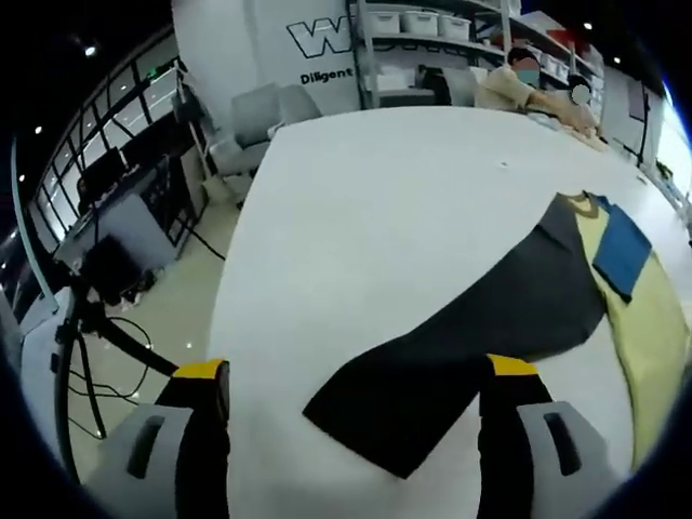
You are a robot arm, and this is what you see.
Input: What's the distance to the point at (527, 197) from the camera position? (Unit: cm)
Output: 27.0 centimeters
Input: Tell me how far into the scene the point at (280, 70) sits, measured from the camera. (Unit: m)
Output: 1.617 meters
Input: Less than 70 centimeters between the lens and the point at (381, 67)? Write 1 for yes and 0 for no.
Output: 0
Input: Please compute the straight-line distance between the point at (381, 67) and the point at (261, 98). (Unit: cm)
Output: 110.2 centimeters
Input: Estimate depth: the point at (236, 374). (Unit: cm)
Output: 16.0 centimeters
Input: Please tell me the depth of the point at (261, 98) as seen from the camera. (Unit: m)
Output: 1.373 meters
